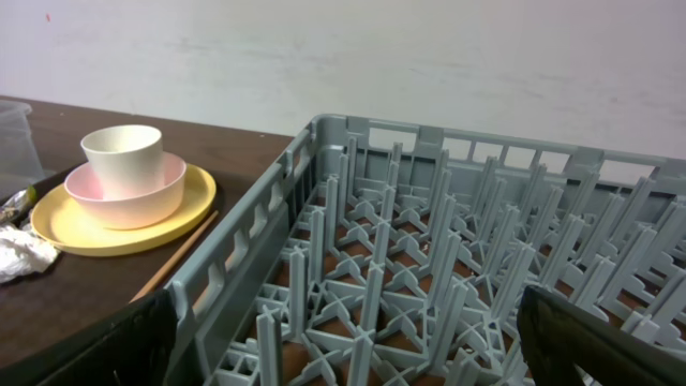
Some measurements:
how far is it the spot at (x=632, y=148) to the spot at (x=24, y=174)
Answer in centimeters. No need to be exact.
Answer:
85 cm
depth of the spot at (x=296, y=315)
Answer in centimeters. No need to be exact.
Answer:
26 cm
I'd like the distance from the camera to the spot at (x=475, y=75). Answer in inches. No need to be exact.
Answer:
21 in
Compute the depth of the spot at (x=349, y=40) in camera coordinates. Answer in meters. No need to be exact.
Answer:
0.54 m
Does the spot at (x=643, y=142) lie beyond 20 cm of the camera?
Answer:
yes
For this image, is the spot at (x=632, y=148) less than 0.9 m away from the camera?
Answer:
yes
